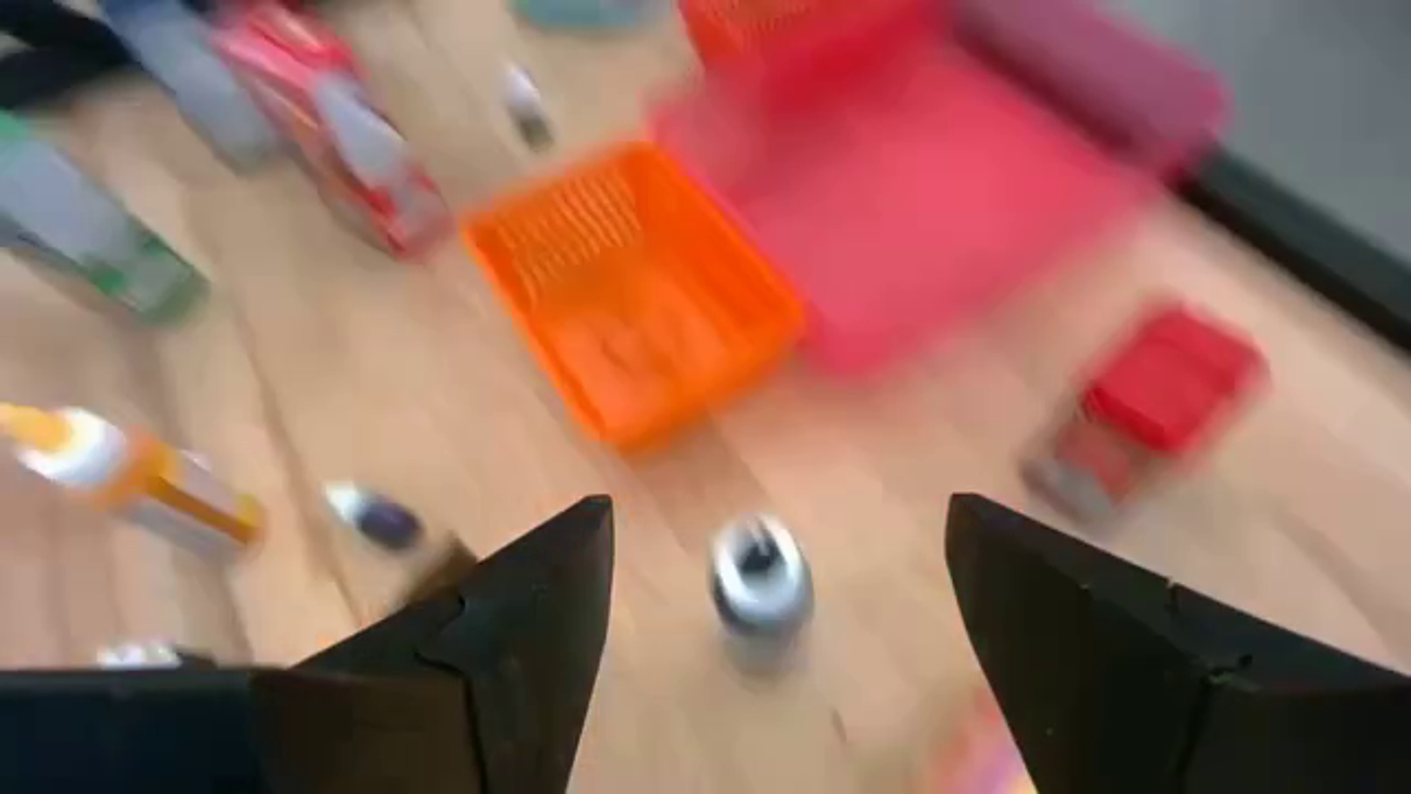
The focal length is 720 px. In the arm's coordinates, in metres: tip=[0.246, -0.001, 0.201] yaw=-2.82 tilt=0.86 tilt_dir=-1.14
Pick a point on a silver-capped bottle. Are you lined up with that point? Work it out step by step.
Silver-capped bottle: pixel (755, 578)
Going straight down, the gripper lands at: (796, 688)
Offset right in the image ~ -0.011 m
Offset up in the image ~ 0.025 m
Image right, in the arm's axes = (cos(yaw), sin(yaw)) = (cos(-2.82), sin(-2.82)) = (-0.949, -0.316)
Image up, in the arm's axes = (-sin(yaw), cos(yaw)) = (0.316, -0.949)
Move = offset right * image right + offset up * image up = -0.011 * (-0.949, -0.316) + 0.025 * (0.316, -0.949) = (0.018, -0.020) m
Goal = tip + move = (0.246, -0.001) + (0.018, -0.020) = (0.264, -0.021) m
Length of the move = sqrt(0.018**2 + (-0.020)**2) = 0.027 m
Lined up (within 0.02 m)? 0.027 >= 0.02, so no
